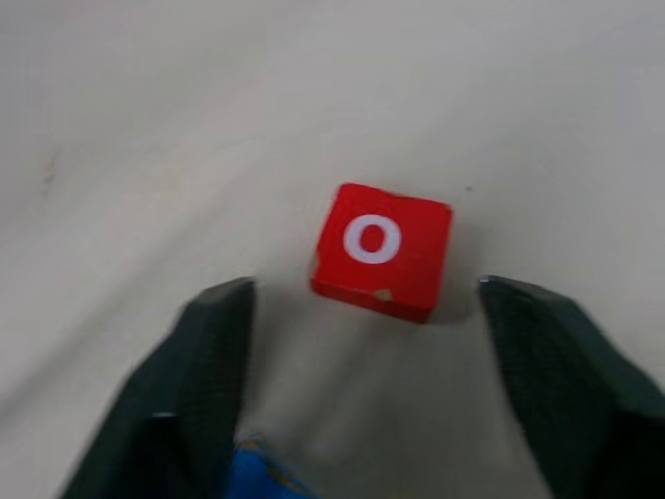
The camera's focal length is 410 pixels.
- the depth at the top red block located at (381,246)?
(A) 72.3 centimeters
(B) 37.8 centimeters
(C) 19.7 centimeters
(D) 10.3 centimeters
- (D) 10.3 centimeters
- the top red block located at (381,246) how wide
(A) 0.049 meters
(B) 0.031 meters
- (B) 0.031 meters
